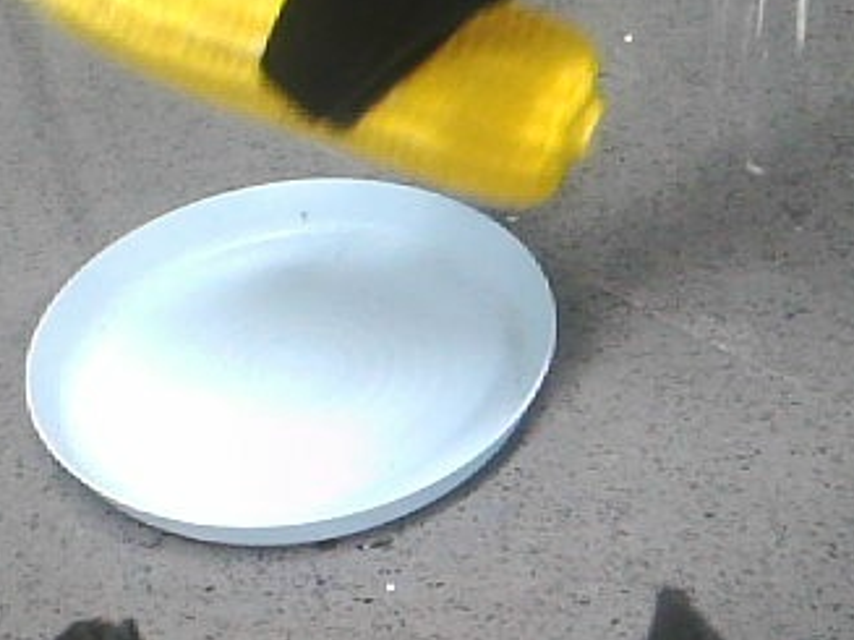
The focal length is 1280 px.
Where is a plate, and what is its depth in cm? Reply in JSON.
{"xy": [293, 361], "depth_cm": 45.9}
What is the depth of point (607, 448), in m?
0.418
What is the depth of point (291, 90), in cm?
32.1
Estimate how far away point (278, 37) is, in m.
0.314
